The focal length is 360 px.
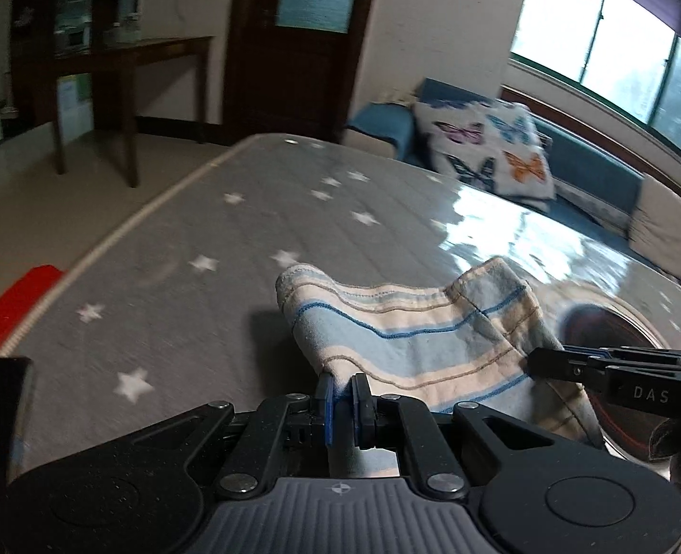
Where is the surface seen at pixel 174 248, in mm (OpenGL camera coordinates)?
(-161, 29, -320)

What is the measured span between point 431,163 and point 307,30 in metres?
1.286

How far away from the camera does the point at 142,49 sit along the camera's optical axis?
1313mm

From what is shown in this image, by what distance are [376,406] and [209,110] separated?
2.511 metres

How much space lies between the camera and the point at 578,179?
1575 millimetres

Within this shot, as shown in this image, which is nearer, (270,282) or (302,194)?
(270,282)

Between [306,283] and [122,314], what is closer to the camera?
[306,283]

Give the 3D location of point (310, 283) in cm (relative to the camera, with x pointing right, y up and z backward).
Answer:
(-1.8, -0.4, -21.9)

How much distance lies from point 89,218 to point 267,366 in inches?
69.45

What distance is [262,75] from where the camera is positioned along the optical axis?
2.050 metres

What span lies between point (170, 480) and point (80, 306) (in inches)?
10.48

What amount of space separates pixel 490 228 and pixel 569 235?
0.194m

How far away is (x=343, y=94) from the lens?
1.872 m

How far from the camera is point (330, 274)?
32.9 cm

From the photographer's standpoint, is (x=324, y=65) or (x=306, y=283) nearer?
(x=306, y=283)

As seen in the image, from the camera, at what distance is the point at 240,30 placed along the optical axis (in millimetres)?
1763

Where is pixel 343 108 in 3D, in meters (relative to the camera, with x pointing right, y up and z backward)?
(0.018, 0.990, -1.919)

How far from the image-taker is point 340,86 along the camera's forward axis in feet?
6.210

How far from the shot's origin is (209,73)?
195.3 cm

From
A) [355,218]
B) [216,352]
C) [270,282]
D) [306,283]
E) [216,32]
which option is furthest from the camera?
[216,32]

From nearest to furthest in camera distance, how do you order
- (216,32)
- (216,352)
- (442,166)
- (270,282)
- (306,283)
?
1. (306,283)
2. (216,352)
3. (270,282)
4. (442,166)
5. (216,32)

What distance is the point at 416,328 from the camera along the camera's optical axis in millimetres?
252
